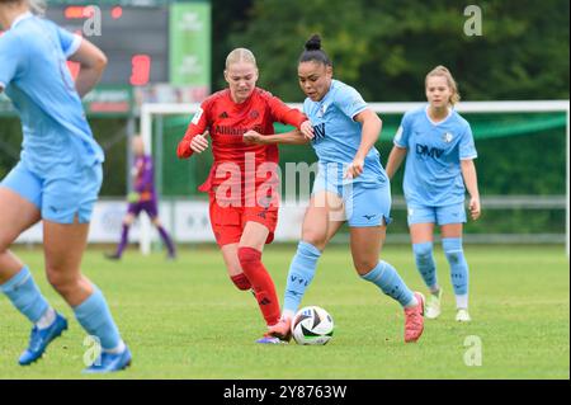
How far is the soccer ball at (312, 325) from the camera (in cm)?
1834.4
